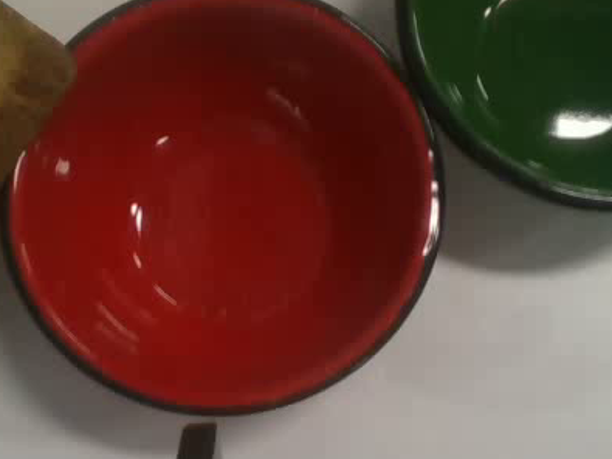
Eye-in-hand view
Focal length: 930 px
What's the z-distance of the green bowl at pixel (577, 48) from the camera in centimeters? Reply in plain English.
It's about 39.6cm away.
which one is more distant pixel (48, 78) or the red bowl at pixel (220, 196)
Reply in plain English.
The more distant is the red bowl at pixel (220, 196).
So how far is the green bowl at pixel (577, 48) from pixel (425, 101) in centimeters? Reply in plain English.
Straight line: 9.4cm.
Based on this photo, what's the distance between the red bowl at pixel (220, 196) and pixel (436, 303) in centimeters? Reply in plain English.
That's roughly 9.7cm.
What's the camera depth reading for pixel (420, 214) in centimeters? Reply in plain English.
The camera is 33.8cm from pixel (420, 214).
